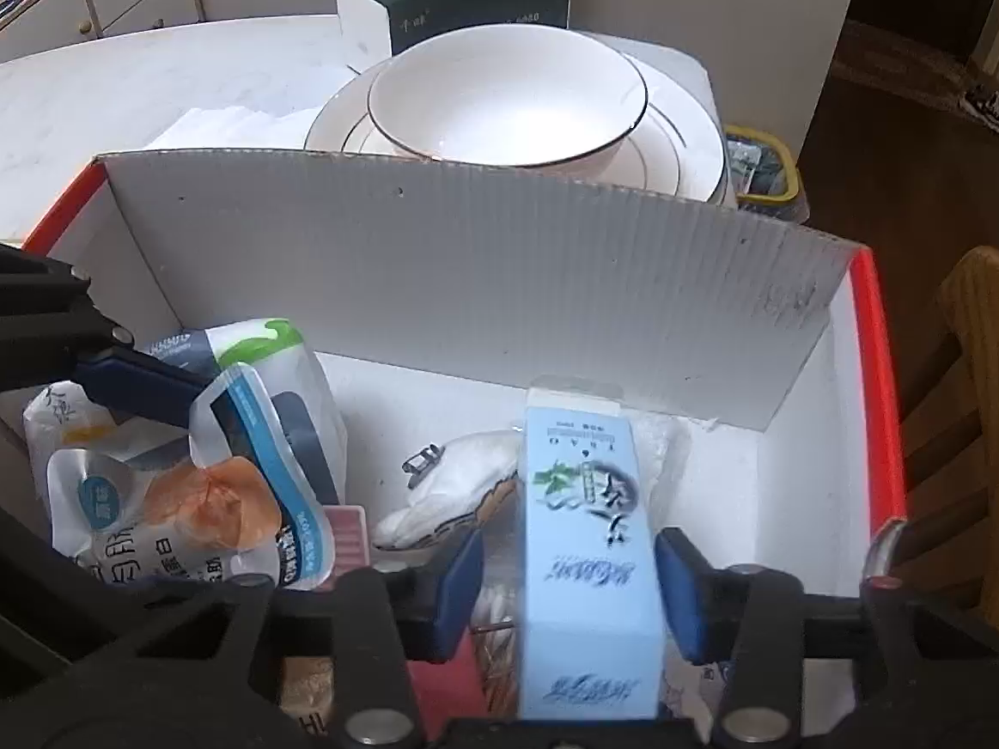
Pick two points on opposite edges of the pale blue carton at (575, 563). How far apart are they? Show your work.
Actual span ≈ 2.7 cm
Endpoints: (525, 563), (654, 563)
Apparent span = 654 − 525 = 129 px
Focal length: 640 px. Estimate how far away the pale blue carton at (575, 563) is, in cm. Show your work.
Distance = focal length × actual span / apparent span = 640 × 2.7 / 129 = 13.4 cm
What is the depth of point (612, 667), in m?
0.118
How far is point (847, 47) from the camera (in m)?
2.085
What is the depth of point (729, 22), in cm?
99.1
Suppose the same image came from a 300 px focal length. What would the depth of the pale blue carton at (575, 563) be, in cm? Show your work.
Distance = focal length × actual span / apparent span = 300 × 2.7 / 129 = 6.3 cm
